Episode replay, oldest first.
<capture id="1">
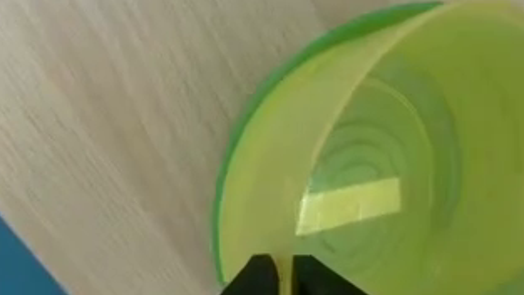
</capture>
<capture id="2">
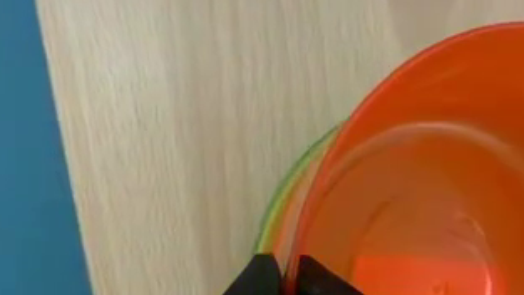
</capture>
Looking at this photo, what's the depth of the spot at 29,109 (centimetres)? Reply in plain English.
The spot at 29,109 appears at a camera distance of 21.6 cm.
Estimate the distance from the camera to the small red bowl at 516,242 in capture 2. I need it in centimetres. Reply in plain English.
By my estimate, the small red bowl at 516,242 in capture 2 is 15.1 cm from the camera.
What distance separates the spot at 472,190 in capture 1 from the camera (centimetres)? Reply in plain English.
From the lens, the spot at 472,190 in capture 1 is about 15.1 cm away.
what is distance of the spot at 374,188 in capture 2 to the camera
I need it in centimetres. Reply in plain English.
By my estimate, the spot at 374,188 in capture 2 is 14.4 cm from the camera.
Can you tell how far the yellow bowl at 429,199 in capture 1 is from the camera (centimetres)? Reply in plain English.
The estimated depth of the yellow bowl at 429,199 in capture 1 from the camera is 15.3 cm.
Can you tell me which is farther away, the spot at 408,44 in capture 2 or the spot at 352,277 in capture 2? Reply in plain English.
Seen from the camera, of the spot at 408,44 in capture 2 and the spot at 352,277 in capture 2 the further one is the spot at 408,44 in capture 2.
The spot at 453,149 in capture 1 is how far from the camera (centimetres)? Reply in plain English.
The range from the camera to the spot at 453,149 in capture 1 is 15.0 cm.
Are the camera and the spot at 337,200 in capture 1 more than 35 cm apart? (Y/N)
N
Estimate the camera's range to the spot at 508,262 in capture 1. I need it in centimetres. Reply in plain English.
In camera coordinates, the spot at 508,262 in capture 1 has a depth of 14.8 cm.
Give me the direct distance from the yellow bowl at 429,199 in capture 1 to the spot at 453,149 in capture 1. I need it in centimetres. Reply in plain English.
The segment joining the yellow bowl at 429,199 in capture 1 and the spot at 453,149 in capture 1 has a length of 1.5 cm.
